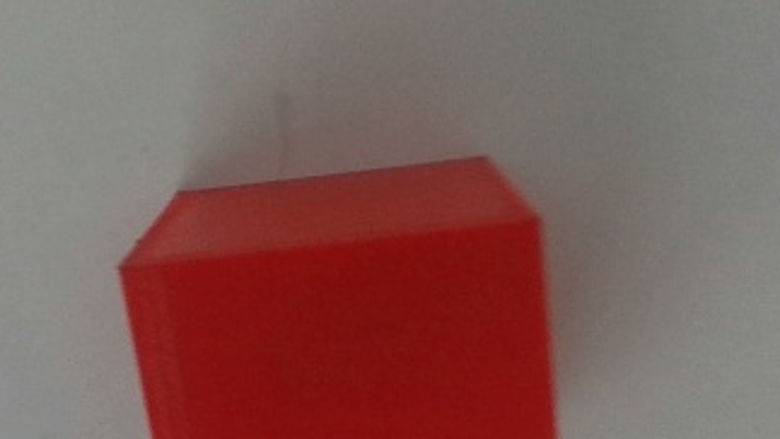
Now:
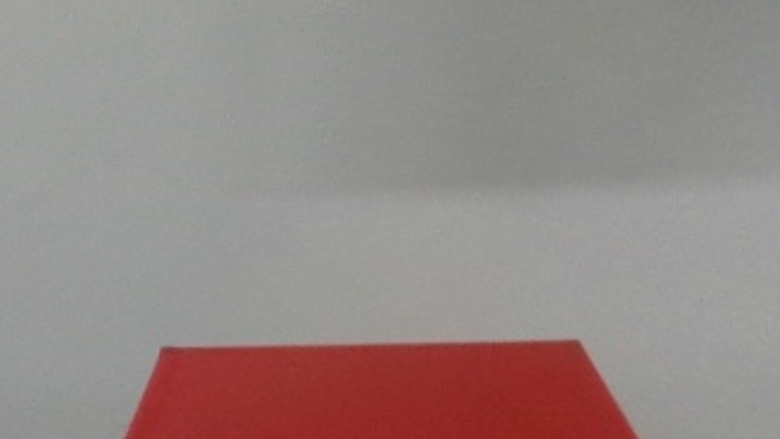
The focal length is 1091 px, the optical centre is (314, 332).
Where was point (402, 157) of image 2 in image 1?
out of view
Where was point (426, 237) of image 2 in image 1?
out of view
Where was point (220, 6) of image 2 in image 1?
out of view
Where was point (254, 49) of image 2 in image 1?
out of view
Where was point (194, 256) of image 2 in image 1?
out of view
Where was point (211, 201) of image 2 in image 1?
out of view
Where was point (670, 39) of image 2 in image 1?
out of view
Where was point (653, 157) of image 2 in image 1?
out of view
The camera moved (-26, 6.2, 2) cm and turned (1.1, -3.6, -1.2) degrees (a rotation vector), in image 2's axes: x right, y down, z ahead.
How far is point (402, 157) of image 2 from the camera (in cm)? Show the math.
Same point in image 1: out of view, so can't triangulate
Depth by eye ~ 18.9 cm
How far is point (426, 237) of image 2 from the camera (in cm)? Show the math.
Same point in image 1: out of view, so can't triangulate
Depth by eye ~ 19.3 cm
